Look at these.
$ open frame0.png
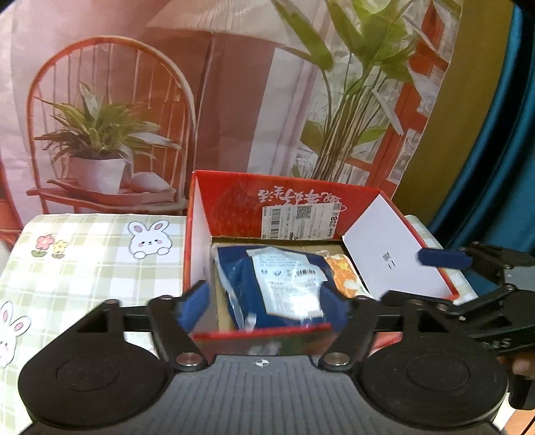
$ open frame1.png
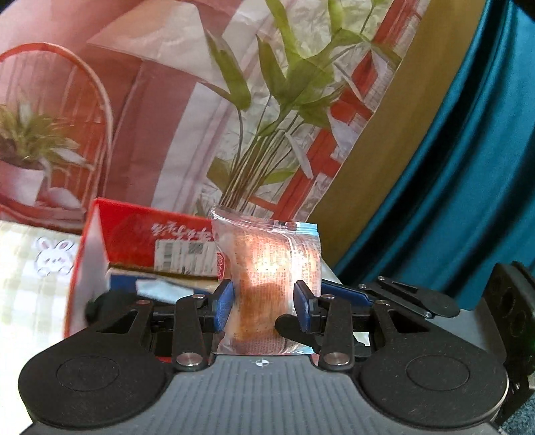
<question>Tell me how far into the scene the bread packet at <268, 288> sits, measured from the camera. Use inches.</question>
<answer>6.1 inches</answer>
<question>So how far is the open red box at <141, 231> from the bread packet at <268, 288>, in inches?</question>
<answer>10.0 inches</answer>
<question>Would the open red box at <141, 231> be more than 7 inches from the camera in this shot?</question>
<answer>yes</answer>
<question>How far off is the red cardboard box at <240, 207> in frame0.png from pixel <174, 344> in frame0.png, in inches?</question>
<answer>11.7 inches</answer>
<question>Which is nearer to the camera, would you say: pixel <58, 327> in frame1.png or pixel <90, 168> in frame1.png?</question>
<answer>pixel <58, 327> in frame1.png</answer>
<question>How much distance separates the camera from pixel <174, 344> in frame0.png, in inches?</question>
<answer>2.5 inches</answer>
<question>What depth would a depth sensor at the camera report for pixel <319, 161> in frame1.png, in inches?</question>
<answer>21.9 inches</answer>
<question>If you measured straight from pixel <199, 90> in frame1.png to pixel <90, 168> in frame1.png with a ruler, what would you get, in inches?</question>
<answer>10.1 inches</answer>
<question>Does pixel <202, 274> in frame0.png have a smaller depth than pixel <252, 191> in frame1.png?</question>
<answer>yes</answer>
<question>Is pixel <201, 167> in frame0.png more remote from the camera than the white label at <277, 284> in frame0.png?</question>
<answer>yes</answer>
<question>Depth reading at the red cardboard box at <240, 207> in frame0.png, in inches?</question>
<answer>14.0 inches</answer>
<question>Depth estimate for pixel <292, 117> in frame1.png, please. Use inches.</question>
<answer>18.4 inches</answer>
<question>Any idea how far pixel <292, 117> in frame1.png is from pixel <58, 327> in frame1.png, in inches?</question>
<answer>21.2 inches</answer>
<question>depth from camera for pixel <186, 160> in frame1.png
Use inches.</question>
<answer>18.1 inches</answer>
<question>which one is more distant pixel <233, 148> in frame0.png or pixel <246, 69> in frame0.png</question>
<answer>pixel <233, 148> in frame0.png</answer>
